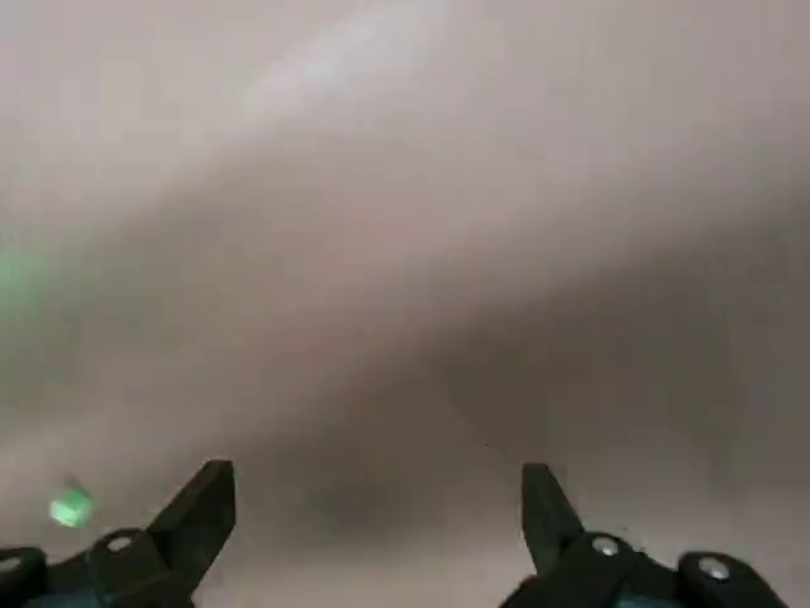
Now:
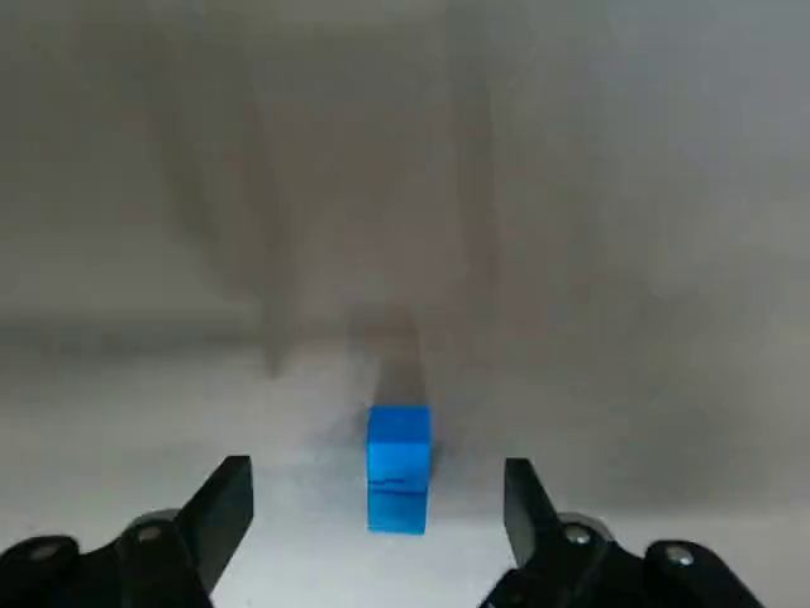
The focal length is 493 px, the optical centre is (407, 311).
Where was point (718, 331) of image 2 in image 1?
[774, 553]
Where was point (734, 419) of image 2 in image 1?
out of view
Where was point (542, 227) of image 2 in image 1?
[662, 519]
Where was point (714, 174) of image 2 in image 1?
[736, 490]
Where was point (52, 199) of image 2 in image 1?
[451, 531]
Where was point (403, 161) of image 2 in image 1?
[592, 503]
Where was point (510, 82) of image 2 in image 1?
[630, 472]
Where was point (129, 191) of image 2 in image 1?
[481, 525]
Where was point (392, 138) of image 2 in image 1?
[586, 496]
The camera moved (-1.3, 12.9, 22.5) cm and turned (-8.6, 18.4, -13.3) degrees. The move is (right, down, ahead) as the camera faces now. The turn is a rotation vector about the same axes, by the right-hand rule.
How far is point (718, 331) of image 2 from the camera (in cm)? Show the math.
In image 1: (774, 553)
Lens distortion: small
With the camera's turn undone = (774, 553) rotated by (8.6, -18.4, 13.3) degrees = (515, 486)
Parallax in x = 515 - 718 = -203 px
Pixels from centre = 515 - 407 = 108 px
Depth = (focal length * move right - pixels from centre * move ahead) / parallax = (493 * (-1.3) - 108 * 22.5) / (-203) = (-640.9 - 2430) / (-203) = -3070.9 / (-203) = 15.1 cm
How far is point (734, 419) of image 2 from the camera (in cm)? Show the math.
In image 1: out of view, so can't triangulate
Estimated depth: about 16.3 cm
